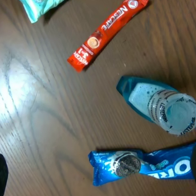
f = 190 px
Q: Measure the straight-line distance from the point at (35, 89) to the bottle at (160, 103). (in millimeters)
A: 231 millimeters or so.
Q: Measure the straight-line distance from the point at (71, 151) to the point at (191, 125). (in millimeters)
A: 231 millimeters or so.
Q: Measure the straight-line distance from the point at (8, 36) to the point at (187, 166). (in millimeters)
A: 314 millimeters or so.
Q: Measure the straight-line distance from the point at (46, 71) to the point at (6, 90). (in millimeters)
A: 78 millimeters or so.
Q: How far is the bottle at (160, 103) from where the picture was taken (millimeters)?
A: Around 138 millimeters.
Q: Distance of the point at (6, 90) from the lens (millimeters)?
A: Close to 312 millimeters.
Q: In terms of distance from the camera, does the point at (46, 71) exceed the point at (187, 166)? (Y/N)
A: Y
